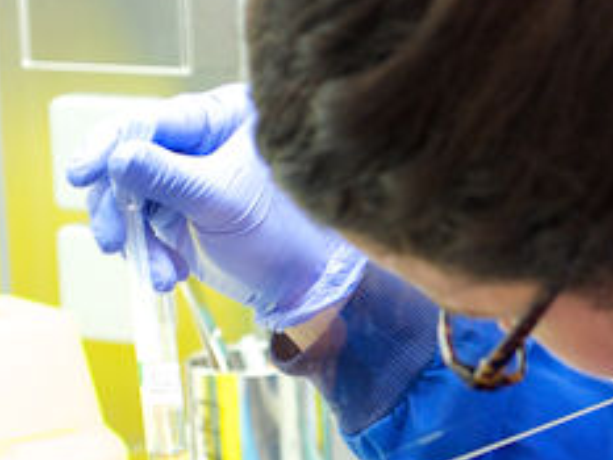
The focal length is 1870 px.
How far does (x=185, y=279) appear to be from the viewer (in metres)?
1.33

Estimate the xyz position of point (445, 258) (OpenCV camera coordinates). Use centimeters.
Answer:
(7, 1, 89)

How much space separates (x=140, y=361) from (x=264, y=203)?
0.15m

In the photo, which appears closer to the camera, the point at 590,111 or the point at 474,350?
the point at 590,111

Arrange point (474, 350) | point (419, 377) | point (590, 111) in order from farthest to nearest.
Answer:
point (419, 377) → point (474, 350) → point (590, 111)

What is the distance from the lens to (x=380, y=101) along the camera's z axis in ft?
2.74

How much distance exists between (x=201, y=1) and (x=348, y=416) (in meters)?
0.67

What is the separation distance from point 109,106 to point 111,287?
0.17 m

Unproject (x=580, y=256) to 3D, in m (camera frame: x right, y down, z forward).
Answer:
(0.13, 0.01, 0.86)

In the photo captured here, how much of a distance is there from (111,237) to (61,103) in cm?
59

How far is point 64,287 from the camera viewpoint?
1.81 meters

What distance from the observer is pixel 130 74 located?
1.85m

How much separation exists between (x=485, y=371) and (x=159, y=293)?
348mm

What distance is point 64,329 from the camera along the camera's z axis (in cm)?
160

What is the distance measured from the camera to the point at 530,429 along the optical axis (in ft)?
4.39

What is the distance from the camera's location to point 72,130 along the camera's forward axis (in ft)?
5.94

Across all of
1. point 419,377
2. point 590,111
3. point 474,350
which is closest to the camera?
point 590,111

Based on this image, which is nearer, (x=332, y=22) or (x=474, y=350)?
(x=332, y=22)

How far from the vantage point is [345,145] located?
33.8 inches

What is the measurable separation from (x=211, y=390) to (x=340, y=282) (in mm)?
149

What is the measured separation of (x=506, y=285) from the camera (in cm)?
91

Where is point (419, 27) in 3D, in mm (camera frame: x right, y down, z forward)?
(50, -89, 823)
